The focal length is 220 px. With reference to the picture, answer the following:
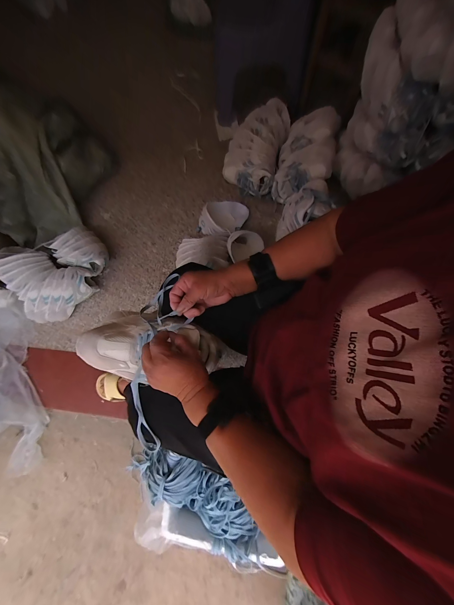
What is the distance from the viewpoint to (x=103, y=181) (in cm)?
108.6

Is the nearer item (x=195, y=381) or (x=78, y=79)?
(x=195, y=381)

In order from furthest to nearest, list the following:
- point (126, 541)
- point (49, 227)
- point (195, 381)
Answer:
1. point (49, 227)
2. point (126, 541)
3. point (195, 381)

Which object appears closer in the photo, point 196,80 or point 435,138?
point 435,138

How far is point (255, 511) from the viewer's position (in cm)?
24.9

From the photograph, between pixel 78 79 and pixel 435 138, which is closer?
pixel 435 138

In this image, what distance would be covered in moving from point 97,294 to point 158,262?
287mm

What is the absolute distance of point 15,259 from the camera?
2.737 ft

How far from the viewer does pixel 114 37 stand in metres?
1.041

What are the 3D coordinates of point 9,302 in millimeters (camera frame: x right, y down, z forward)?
(-900, -1, 930)

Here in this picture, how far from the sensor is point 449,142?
656mm

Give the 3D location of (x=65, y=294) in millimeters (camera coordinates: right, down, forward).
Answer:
(-603, -30, 837)

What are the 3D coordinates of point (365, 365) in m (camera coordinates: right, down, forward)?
(0.126, 0.057, 0.204)

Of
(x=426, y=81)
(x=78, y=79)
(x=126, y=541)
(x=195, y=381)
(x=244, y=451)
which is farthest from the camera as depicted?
(x=78, y=79)

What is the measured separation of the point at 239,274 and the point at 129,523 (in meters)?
0.991

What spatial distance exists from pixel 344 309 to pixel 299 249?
14.9cm

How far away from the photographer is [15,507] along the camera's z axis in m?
0.801

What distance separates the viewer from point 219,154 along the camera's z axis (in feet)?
3.524

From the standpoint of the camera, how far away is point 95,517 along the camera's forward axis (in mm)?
792

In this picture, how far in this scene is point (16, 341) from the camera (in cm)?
92.0

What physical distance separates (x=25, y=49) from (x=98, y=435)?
5.599ft

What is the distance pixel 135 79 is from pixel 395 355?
1.679 metres

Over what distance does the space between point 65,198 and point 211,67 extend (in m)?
1.043
